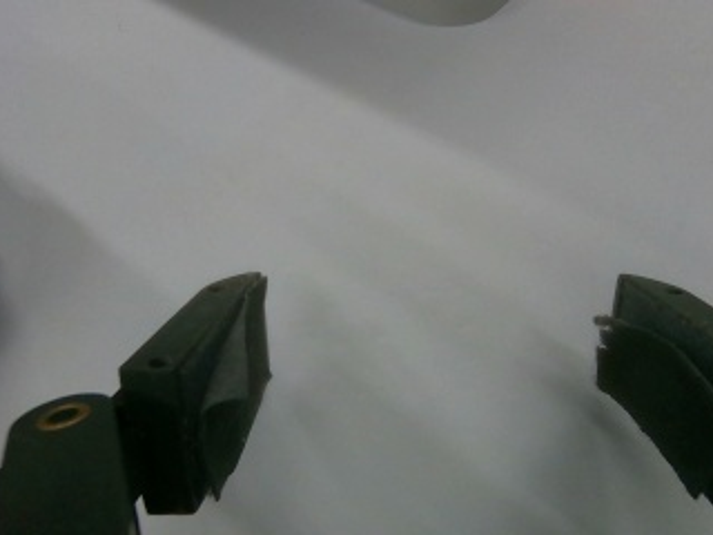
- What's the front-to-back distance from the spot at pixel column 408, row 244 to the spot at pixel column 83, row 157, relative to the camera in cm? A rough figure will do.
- 3 cm
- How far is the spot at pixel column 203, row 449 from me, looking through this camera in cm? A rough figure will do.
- 7 cm
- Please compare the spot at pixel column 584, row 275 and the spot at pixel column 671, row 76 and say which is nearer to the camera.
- the spot at pixel column 584, row 275
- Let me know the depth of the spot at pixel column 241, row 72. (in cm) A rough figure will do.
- 18 cm
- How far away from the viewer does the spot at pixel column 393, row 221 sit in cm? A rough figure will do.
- 14 cm
